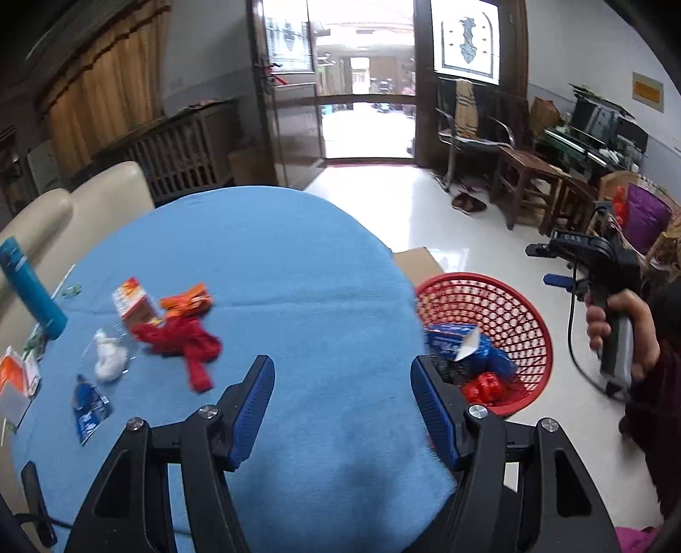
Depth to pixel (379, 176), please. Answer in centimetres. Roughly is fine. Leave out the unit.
221
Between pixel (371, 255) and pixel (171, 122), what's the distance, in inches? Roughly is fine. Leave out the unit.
83
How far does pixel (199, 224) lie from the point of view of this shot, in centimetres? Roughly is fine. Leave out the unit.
50
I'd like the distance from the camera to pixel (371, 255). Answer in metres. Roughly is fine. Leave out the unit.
0.37
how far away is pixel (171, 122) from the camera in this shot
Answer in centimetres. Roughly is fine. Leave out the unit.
147
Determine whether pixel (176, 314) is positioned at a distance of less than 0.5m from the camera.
Yes.
